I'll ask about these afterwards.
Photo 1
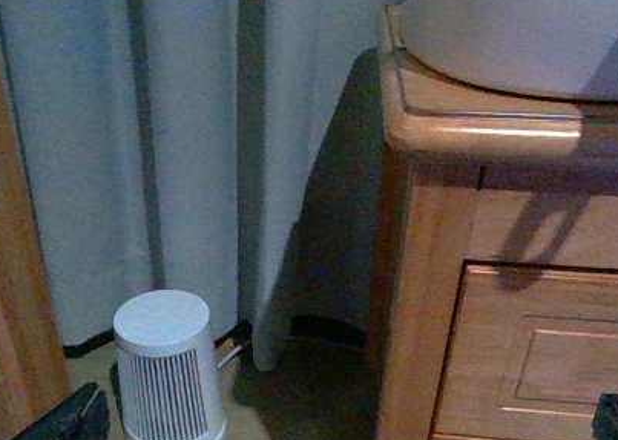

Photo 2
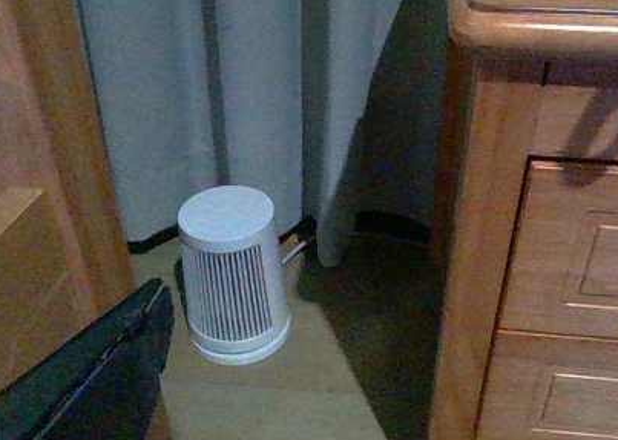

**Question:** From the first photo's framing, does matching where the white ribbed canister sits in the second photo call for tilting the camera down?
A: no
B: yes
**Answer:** B

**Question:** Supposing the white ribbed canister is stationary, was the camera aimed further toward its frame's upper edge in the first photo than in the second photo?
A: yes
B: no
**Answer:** A

